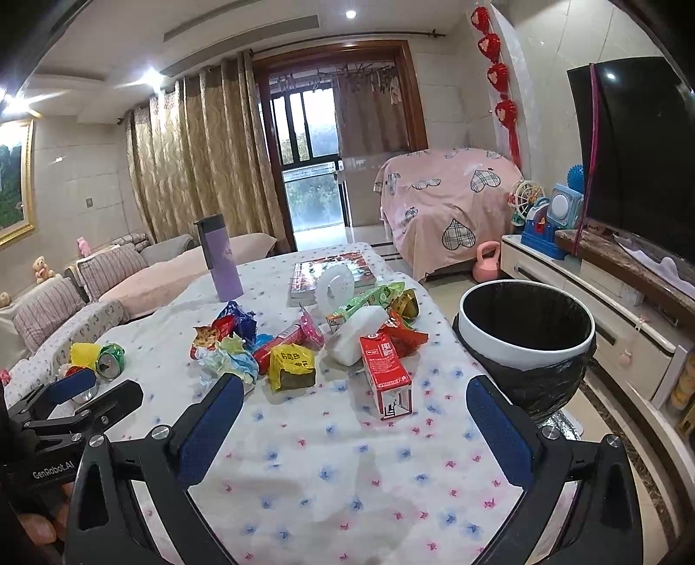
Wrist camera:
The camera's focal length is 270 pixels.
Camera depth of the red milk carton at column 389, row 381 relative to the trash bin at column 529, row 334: closer.
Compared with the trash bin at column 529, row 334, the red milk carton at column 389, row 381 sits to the left in the photo.
